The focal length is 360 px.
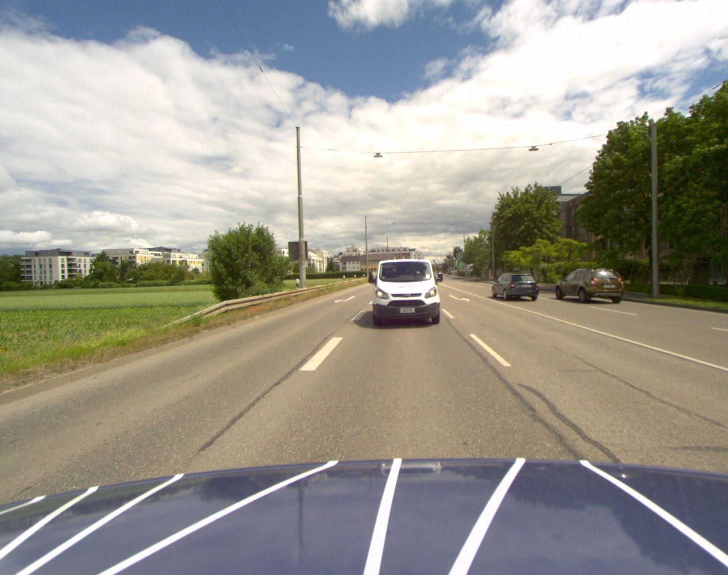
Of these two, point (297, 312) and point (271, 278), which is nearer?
point (297, 312)

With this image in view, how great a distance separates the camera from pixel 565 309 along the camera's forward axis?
14777 mm

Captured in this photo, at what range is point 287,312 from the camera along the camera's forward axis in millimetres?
15701

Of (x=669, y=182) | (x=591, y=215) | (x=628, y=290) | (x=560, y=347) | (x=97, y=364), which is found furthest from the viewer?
(x=591, y=215)

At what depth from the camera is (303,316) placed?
47.2ft

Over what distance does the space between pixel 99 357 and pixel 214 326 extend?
11.1 feet

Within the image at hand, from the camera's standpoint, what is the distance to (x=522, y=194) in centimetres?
5221

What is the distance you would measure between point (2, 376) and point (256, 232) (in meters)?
10.2

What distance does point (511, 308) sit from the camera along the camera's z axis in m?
15.4

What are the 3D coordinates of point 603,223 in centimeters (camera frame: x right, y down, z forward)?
(1711, -457, 2424)

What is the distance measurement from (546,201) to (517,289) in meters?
42.7

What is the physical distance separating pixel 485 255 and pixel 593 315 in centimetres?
6390

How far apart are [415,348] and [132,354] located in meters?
5.55

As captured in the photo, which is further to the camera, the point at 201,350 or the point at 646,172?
the point at 646,172

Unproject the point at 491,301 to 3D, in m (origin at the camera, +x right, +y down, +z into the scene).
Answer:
(6.96, 0.74, 19.15)

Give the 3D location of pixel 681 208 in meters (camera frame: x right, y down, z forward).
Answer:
(16.15, -4.03, 16.92)

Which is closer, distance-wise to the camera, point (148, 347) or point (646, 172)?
point (148, 347)

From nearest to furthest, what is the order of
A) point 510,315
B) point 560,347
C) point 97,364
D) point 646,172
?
point 97,364
point 560,347
point 510,315
point 646,172

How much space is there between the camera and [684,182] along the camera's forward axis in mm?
17351

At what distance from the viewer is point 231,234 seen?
1539 centimetres

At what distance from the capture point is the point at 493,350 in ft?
24.3

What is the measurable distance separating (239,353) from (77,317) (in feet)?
89.7

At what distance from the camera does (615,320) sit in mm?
11247
